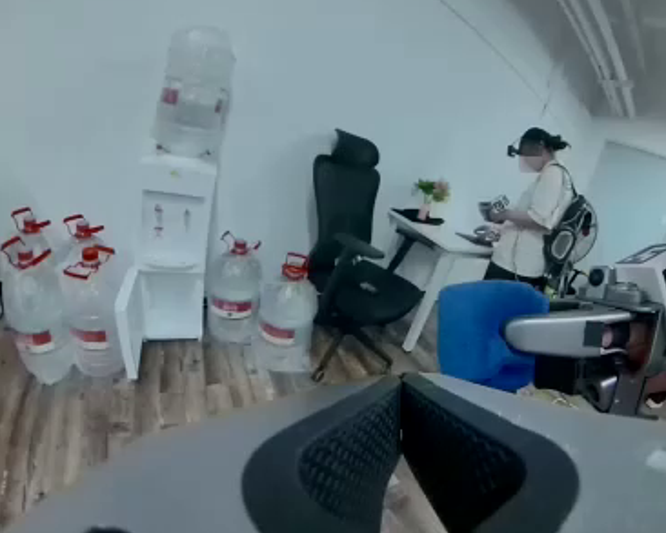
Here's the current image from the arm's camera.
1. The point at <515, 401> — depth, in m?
0.077 metres
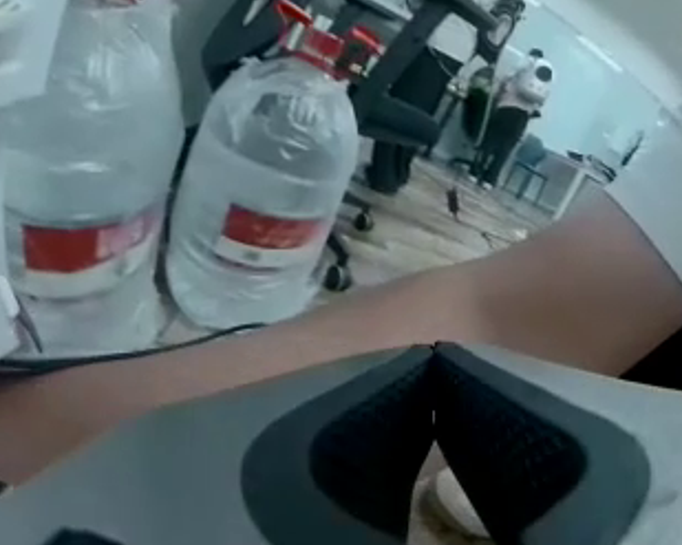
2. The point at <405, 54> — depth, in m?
0.547 metres
